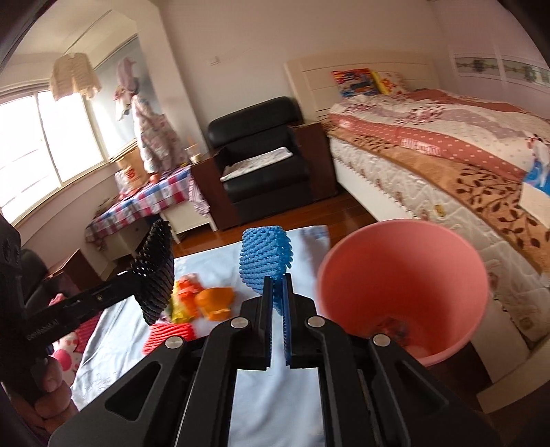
Query: Farther one, the spot at pixel (334,120) or the spot at pixel (383,164)?
Result: spot at pixel (334,120)
Query: distance from camera to the spot at pixel (416,233), in m? A rough figure will do.
Result: 0.3
Query: Now determine: the spot at pixel (345,210) or the spot at pixel (367,180), which is farther from the camera?
Result: spot at pixel (345,210)
Query: Distance from camera to the spot at pixel (259,216): does it exceed 0.9 m? Answer yes or no.
Result: Yes.
Query: Please estimate how far the spot at pixel (367,180) lies from the spot at pixel (383,164). I need it in m. A rough figure will do.
Result: 0.2
Query: Report the point-to-point distance between the spot at pixel (334,120) and the spot at pixel (345,210). I need it in m. A rough figure will do.
Result: 0.6
